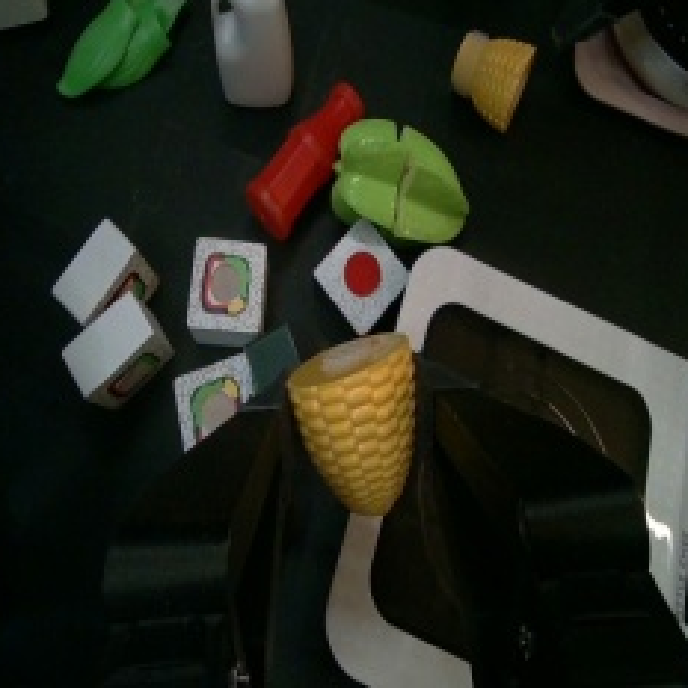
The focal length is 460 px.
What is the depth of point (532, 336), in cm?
22.5
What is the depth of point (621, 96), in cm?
28.9
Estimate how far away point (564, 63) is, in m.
0.298
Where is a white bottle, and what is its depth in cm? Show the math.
Position in the image: (250, 22)
Opposite edges: (214, 39), (290, 29)
Span in pixels = √((290 - 214)² + (39 - 29)²) = 77 px
Actual span ≈ 4.1 cm
Depth = focal length × actual span / span in pixels = 460 × 4.1 / 77 = 24.5 cm
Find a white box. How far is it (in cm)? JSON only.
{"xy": [126, 345], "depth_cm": 20.9}
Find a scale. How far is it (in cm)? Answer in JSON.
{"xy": [645, 407], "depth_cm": 22.2}
